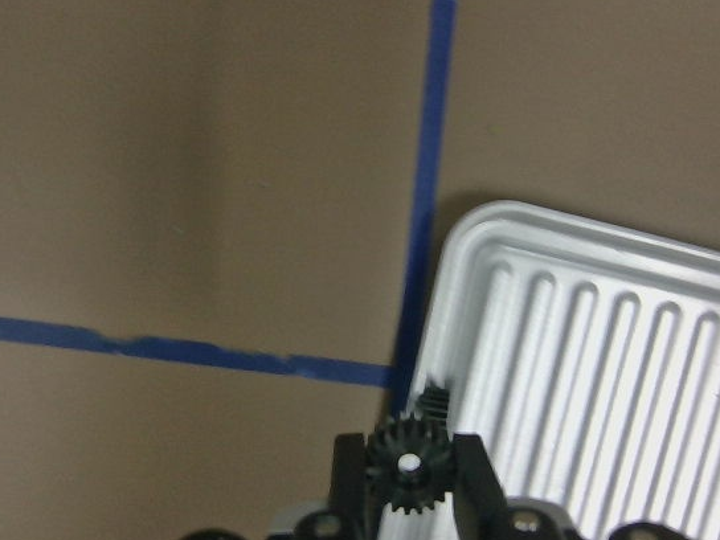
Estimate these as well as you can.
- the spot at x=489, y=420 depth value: 27.9cm
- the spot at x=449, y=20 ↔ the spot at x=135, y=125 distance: 13.7cm
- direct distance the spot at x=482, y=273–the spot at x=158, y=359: 14.5cm
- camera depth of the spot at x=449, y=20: 25.4cm
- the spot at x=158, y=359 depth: 26.6cm
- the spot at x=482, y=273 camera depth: 26.9cm
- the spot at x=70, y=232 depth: 25.6cm
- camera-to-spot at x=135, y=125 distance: 25.2cm
